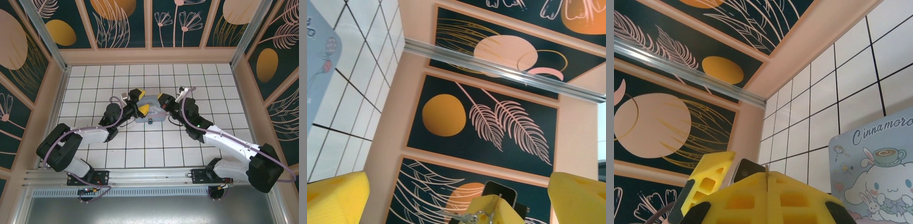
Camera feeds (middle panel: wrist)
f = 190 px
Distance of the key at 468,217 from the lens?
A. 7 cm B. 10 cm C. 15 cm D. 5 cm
C
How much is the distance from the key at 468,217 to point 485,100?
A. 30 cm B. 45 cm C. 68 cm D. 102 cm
C
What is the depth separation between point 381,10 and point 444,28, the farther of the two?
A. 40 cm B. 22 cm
B
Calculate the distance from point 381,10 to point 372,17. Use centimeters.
5 cm
